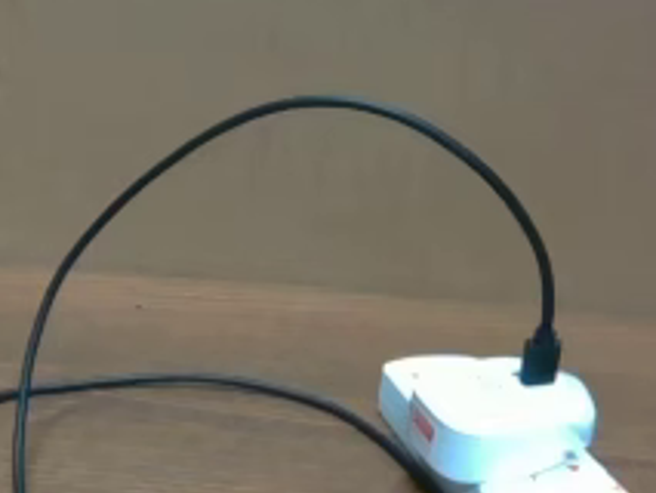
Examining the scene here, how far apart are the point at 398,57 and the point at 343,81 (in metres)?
0.033

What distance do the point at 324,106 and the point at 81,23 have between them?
0.148 metres

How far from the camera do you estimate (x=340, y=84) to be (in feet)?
1.939

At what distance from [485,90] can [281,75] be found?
114 millimetres

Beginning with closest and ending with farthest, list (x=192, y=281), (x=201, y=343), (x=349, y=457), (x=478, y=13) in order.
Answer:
1. (x=349, y=457)
2. (x=201, y=343)
3. (x=478, y=13)
4. (x=192, y=281)

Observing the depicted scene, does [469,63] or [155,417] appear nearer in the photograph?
[155,417]

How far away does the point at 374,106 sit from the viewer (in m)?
0.575

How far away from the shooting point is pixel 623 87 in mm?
601

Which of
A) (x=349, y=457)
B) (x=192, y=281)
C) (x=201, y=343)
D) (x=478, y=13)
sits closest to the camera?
(x=349, y=457)

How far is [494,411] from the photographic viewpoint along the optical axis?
1.357 ft

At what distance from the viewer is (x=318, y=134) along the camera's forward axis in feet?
1.970

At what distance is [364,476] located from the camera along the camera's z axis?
0.448m

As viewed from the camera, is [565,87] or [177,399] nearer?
[177,399]

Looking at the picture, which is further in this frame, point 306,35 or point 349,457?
point 306,35

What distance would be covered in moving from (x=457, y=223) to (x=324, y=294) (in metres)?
0.088

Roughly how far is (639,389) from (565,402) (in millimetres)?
149

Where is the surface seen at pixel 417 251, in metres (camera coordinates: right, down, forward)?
(0.051, 0.003, 0.630)

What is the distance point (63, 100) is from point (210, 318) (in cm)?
15.8

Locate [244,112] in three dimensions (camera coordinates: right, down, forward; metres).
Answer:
(-0.050, -0.078, 0.593)

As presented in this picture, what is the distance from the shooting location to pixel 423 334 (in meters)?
0.590

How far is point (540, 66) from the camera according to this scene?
1.948ft

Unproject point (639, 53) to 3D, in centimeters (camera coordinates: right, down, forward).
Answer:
(16.4, -10.4, 59.4)

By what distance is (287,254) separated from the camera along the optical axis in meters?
0.627
